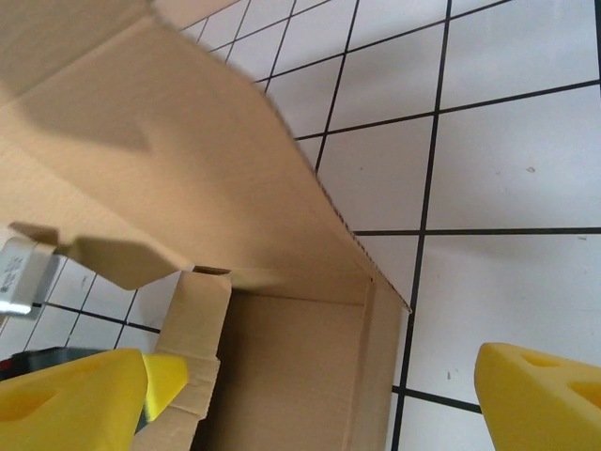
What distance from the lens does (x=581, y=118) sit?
22.2 cm

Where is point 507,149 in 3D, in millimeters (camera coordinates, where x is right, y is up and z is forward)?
(135, 52, 240)

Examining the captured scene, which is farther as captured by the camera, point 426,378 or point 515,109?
point 515,109

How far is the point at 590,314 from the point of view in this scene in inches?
7.13

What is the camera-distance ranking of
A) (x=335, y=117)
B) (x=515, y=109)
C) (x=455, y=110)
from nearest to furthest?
(x=515, y=109) < (x=455, y=110) < (x=335, y=117)

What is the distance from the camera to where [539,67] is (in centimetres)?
25.2

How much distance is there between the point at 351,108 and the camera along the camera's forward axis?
13.22 inches

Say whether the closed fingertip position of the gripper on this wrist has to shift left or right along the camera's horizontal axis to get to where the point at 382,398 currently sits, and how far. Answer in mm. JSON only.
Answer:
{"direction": "right", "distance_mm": 43}

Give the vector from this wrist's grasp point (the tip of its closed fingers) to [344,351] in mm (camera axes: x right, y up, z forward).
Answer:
(27, -46, 149)

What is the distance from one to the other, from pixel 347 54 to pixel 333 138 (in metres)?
0.103

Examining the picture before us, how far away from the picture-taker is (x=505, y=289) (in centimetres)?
20.6

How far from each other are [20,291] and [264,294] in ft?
0.509

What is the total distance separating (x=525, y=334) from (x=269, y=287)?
161mm

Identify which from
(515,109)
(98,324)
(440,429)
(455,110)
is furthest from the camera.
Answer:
(98,324)

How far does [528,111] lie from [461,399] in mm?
187

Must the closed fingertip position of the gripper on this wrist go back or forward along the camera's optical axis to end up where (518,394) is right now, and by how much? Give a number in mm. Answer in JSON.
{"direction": "back", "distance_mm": 17}

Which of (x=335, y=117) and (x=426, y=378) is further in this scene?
(x=335, y=117)

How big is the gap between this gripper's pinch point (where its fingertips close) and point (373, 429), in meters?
0.122

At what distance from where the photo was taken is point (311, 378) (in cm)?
24.7

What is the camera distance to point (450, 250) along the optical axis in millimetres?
233

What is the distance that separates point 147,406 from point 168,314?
0.299 ft

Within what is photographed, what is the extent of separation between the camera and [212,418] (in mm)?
276

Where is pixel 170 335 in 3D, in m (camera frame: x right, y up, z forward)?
(-0.092, -0.076, 0.262)

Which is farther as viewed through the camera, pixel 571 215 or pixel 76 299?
pixel 76 299

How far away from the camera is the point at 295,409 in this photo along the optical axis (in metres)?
0.244

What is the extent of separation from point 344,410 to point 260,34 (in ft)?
1.511

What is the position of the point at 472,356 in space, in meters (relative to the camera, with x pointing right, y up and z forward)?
(0.094, -0.069, 0.201)
